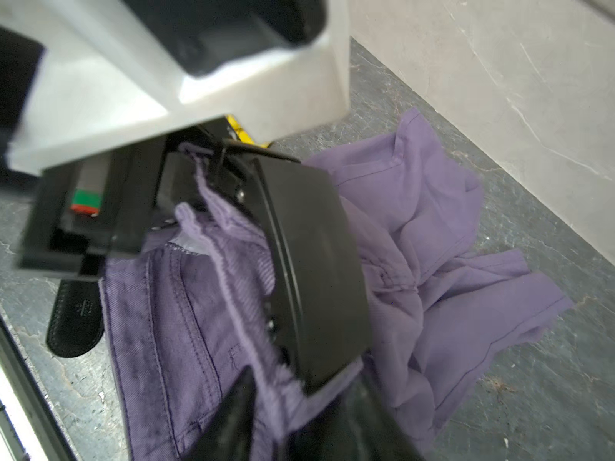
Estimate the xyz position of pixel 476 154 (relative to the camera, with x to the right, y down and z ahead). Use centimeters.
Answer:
(32.5, -13.6, 49.7)

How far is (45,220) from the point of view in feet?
0.248

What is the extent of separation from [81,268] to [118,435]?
25.1cm

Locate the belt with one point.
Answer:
(75, 320)

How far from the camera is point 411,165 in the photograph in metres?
0.429

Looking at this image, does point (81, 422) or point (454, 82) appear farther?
point (454, 82)

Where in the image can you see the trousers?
(174, 320)

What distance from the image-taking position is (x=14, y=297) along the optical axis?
0.866ft

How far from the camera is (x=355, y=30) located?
57.9 cm

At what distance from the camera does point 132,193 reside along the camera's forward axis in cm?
9.1

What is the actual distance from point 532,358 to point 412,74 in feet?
1.676

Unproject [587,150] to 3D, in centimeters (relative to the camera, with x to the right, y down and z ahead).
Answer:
(44.8, -12.0, 41.6)

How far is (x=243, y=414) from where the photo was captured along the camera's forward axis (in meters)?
0.069

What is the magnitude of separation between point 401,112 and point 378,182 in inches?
7.61

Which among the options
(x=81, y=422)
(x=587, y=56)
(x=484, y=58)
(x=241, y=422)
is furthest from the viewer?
(x=484, y=58)

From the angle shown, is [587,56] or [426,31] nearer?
[587,56]

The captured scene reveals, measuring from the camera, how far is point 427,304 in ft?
0.982

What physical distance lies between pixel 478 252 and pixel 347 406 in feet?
1.366

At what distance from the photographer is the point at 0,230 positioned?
285 mm
